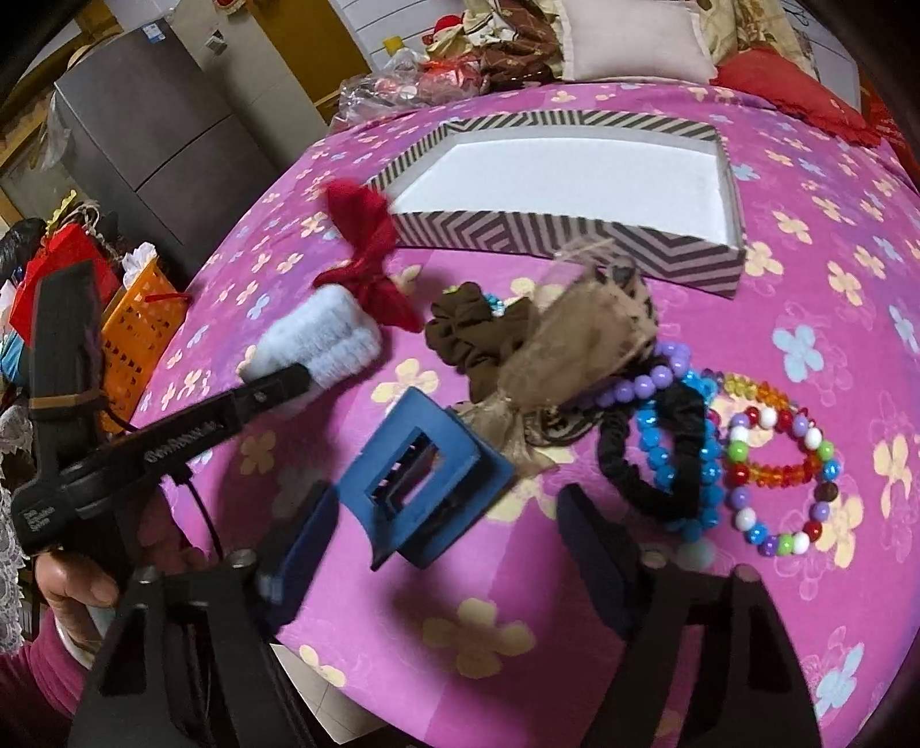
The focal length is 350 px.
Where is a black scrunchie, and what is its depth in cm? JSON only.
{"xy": [678, 406], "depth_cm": 10.6}
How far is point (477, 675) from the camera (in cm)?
11.1
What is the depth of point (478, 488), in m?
0.140
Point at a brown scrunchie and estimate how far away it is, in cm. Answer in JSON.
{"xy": [474, 341], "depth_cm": 16.3}
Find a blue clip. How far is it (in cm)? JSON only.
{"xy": [420, 437], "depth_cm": 15.1}
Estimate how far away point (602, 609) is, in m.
0.068
